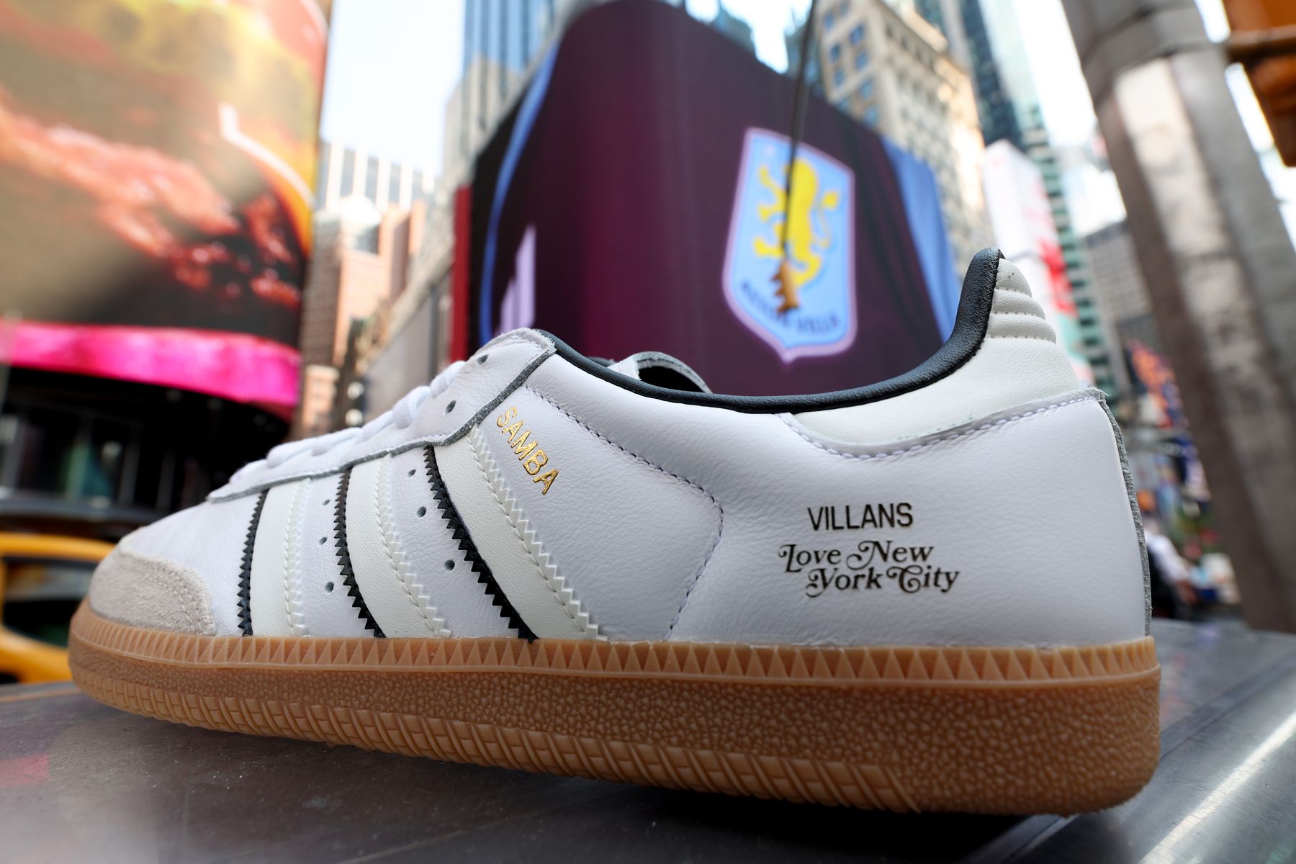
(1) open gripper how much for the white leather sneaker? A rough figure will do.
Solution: 12 cm.
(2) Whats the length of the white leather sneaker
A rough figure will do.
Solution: 28 cm.
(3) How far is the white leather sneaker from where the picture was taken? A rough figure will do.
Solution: 20 cm.
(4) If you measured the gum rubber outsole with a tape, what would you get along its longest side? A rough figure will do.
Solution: 28 cm.
